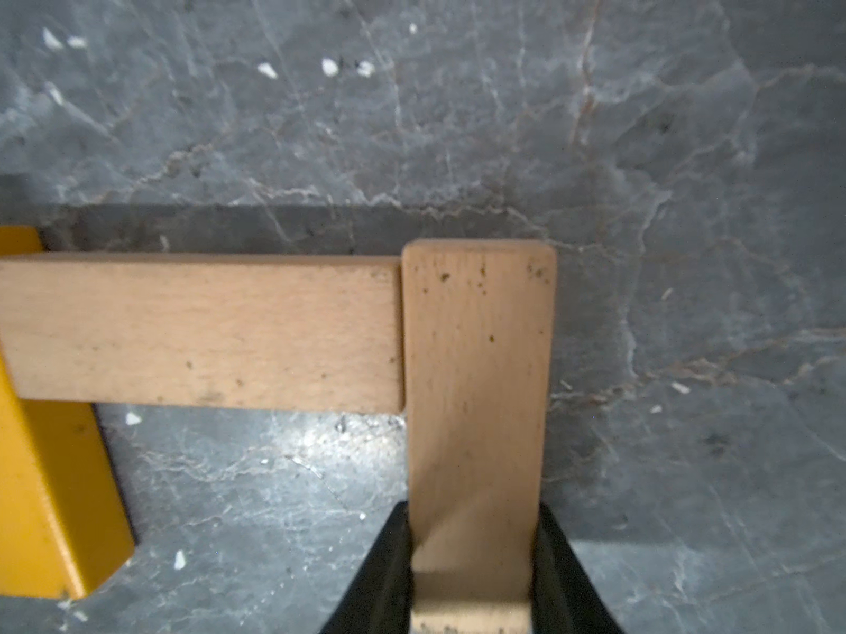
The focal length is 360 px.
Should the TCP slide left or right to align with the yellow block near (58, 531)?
left
